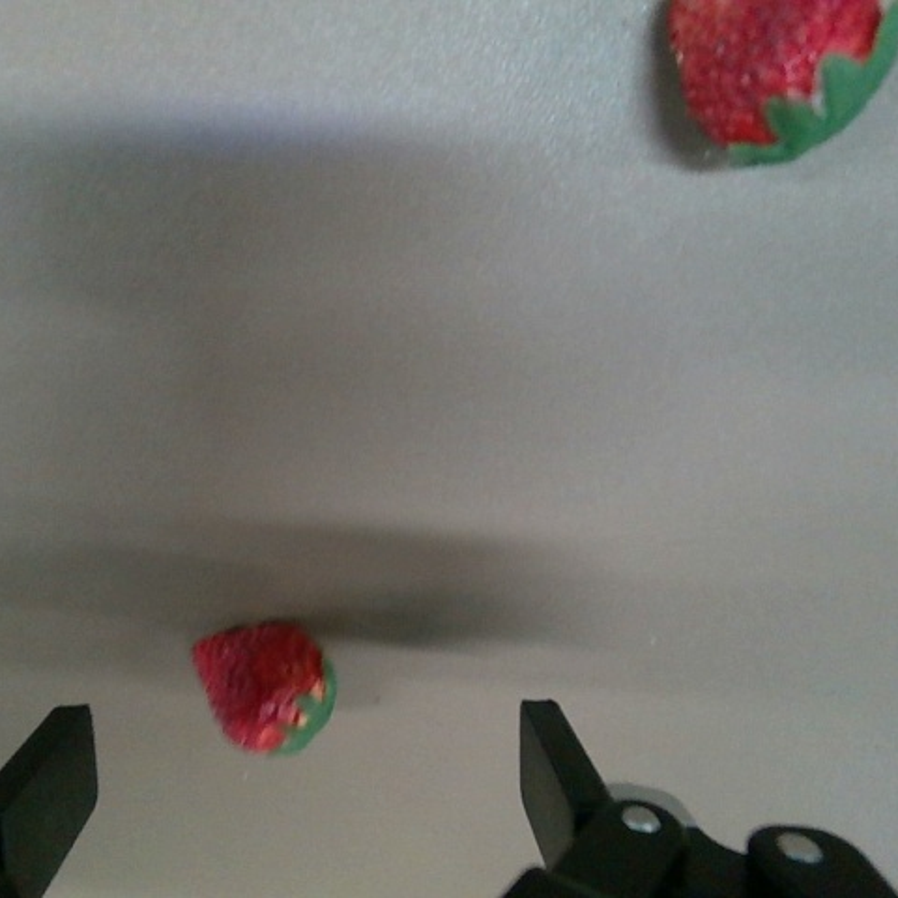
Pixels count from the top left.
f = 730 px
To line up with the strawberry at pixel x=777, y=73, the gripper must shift right.
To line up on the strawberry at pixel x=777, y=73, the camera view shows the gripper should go up.
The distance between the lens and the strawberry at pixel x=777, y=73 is 118 millimeters.
